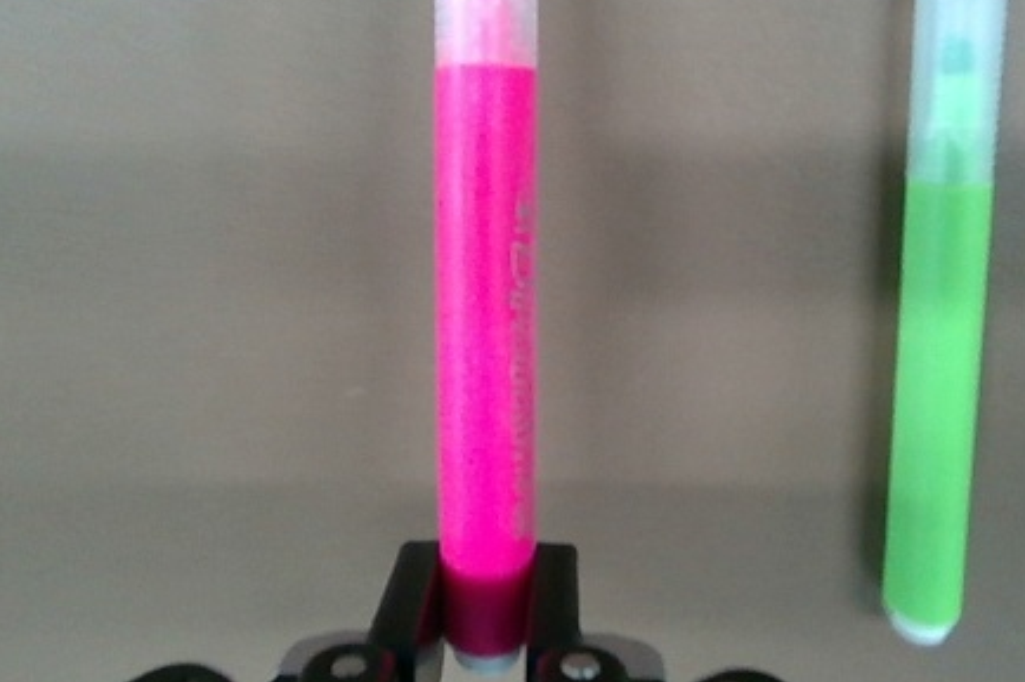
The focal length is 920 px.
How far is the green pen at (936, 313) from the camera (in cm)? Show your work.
Physical size ≈ 1.6 cm
Edge pixels: (898, 311), (985, 316)
Size in pixels = √((985 - 898)² + (316 - 311)²) = 87 px
Distance = focal length · physical size / size in pixels = 920 · 1.6 / 87 = 16.9 cm
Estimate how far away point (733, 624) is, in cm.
20.0
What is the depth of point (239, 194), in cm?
17.9
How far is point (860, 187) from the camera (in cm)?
17.4
